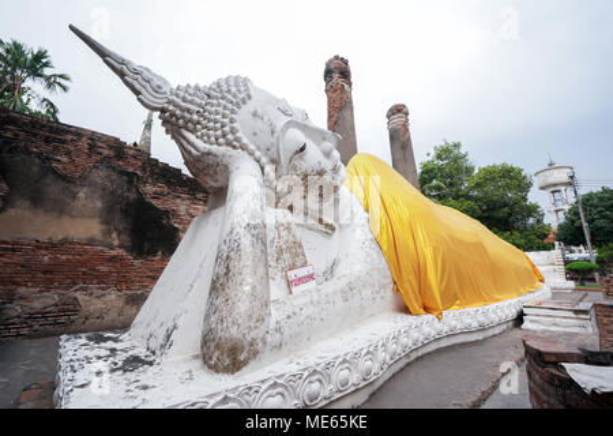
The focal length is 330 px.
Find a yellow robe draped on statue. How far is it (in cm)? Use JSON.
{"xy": [436, 245], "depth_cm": 463.3}
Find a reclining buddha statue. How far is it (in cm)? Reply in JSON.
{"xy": [296, 230], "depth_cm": 380.3}
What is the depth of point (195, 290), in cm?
305.9
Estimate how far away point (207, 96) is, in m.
3.521
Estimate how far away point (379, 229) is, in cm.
430.7
